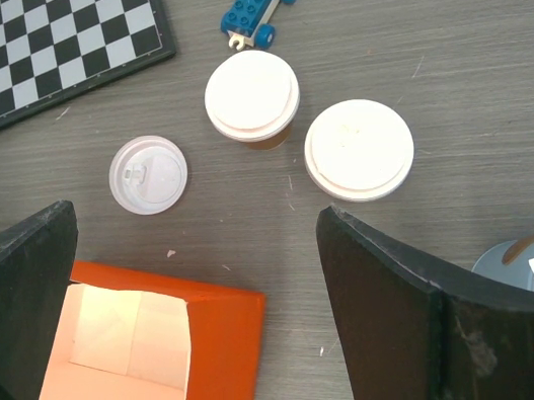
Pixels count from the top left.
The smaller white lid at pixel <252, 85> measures 8.9 cm across.
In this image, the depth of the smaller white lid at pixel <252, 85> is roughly 40.8 cm.
